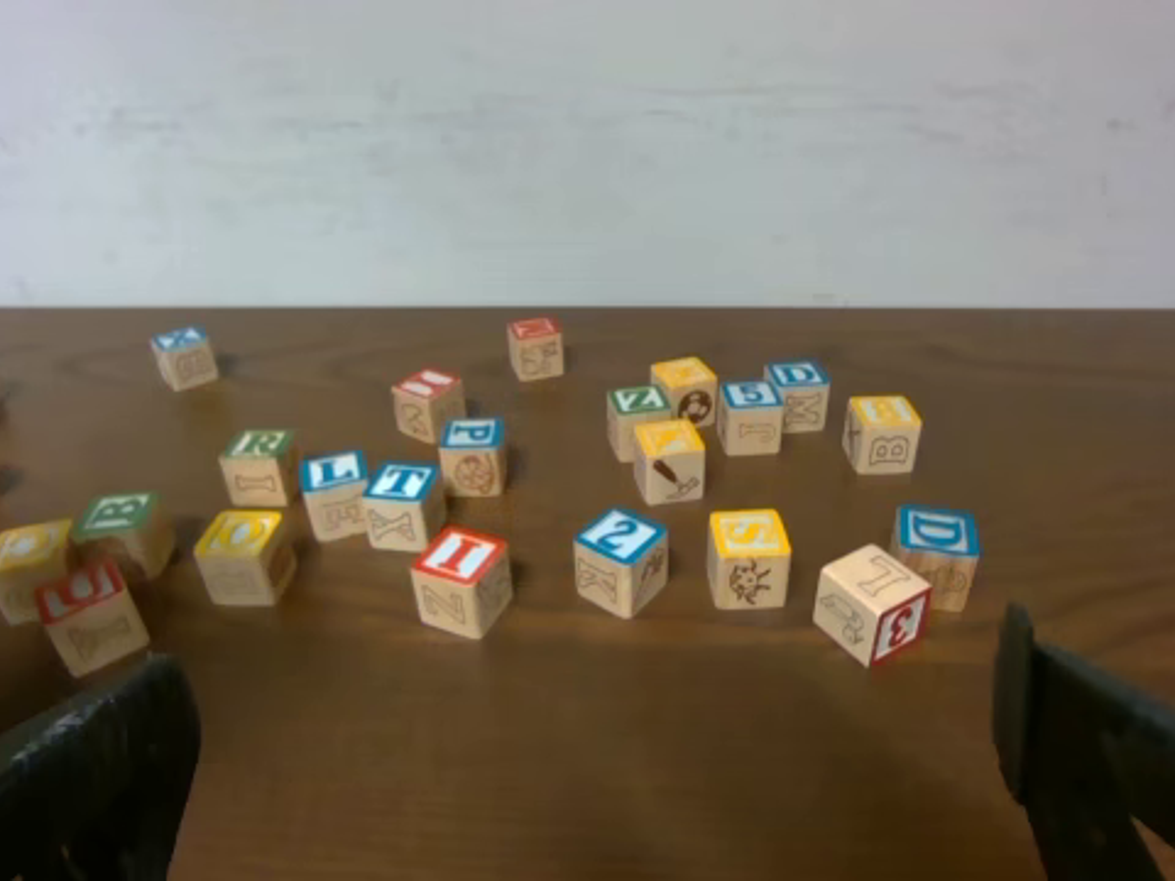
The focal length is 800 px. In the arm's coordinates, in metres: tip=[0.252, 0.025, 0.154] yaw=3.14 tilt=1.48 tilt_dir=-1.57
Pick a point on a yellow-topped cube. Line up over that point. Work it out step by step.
Yellow-topped cube: at (747, 546)
Where the gripper would land: below the image
Error right in the image ≈ 0.056 m
Error up in the image ≈ 0.192 m
Image right, in the arm's axes = (cos(yaw), sin(yaw)) = (cos(3.14), sin(3.14)) = (-1.000, 0.002)
Image up, in the arm's axes = (-sin(yaw), cos(yaw)) = (-0.002, -1.000)
Move = error right × image right + error up × image up = 0.056 × (-1.000, 0.002) + 0.192 × (-0.002, -1.000) = (-0.056, -0.192) m
Target = tip + move = (0.252, 0.025) + (-0.056, -0.192) = (0.196, -0.167) m
Length of the move = √((-0.056)² + (-0.192)²) = 0.200 m
Already lined up (within 0.02 m)? 0.200 ≥ 0.02, so no
